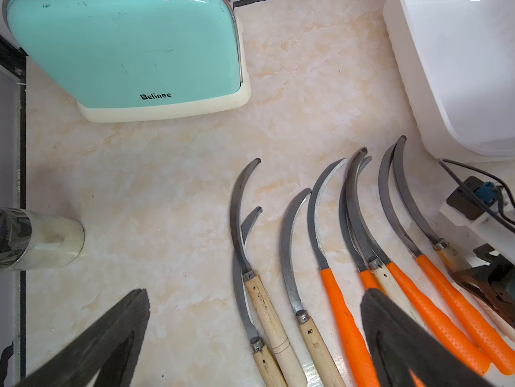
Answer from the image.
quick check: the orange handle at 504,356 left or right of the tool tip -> right
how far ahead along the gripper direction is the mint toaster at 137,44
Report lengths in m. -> 0.227
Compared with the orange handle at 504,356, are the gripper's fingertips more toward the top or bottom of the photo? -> top
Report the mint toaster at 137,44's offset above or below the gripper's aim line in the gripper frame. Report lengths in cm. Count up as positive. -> 9.4
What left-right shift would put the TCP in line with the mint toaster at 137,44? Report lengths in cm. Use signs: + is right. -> -12.8
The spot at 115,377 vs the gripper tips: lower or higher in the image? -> lower
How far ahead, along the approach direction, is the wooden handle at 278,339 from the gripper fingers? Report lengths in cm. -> 9.9
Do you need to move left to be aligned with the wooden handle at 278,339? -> no
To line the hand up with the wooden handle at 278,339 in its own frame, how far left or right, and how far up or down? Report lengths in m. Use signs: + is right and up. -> (0.031, -0.204)
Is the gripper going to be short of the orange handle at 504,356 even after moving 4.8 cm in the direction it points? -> yes
